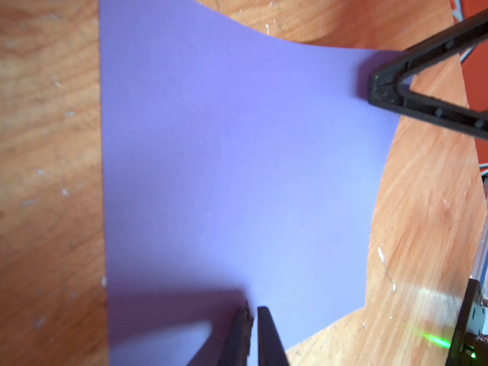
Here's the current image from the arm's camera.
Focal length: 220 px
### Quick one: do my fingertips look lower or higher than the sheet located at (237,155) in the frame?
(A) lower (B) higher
(A)

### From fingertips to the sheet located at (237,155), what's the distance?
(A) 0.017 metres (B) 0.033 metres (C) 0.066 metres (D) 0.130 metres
(C)

